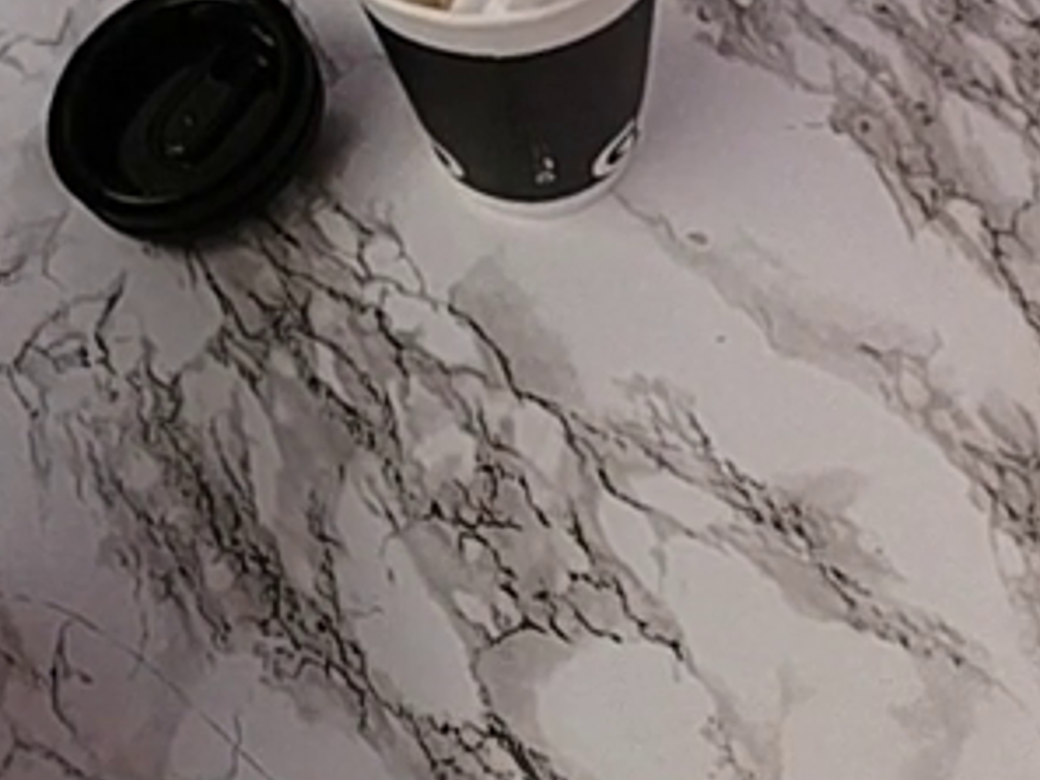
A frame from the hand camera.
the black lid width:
8.9 cm
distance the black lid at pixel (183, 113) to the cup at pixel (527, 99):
13.5 cm
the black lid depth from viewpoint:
39.1 cm
